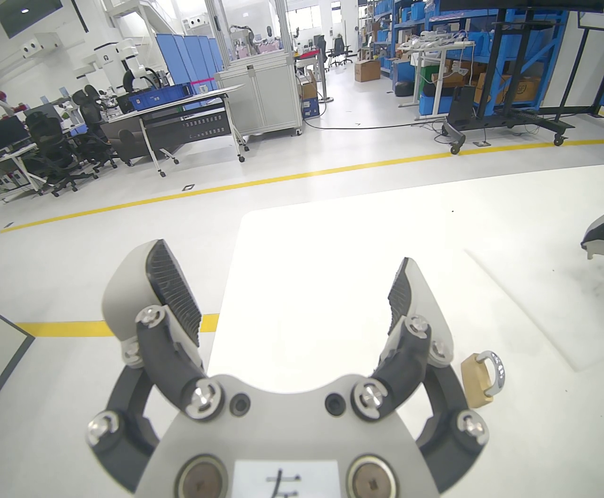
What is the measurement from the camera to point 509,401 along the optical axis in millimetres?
210

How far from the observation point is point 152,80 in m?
2.952

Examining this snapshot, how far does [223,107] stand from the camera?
2.459 meters

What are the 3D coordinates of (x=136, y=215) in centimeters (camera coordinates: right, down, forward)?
(-155.4, -33.8, 217.6)

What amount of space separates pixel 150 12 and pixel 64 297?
7.852 m

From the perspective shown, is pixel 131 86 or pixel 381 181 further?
pixel 131 86

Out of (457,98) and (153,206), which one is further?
(153,206)

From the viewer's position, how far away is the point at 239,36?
2434 millimetres

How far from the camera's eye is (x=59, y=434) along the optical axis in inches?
34.55

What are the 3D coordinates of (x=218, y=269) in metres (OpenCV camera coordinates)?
(-0.486, 0.123, 1.462)

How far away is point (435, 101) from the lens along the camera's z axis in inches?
95.97

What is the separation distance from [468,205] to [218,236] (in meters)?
1.583

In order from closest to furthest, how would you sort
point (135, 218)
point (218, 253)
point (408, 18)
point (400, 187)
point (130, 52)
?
point (218, 253), point (400, 187), point (135, 218), point (130, 52), point (408, 18)

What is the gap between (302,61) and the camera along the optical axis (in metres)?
4.317

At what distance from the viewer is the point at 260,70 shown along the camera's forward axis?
8.194 feet

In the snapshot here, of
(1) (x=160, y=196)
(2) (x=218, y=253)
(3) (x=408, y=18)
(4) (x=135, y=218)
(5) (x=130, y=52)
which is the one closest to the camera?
(2) (x=218, y=253)

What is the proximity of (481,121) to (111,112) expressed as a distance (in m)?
4.749

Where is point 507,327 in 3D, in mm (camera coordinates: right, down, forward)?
(258, 94, 258)

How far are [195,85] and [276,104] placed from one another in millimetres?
974

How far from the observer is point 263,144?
9.579ft

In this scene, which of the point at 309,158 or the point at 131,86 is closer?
the point at 309,158

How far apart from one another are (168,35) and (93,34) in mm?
2050

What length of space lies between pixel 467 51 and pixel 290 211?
311.9 cm
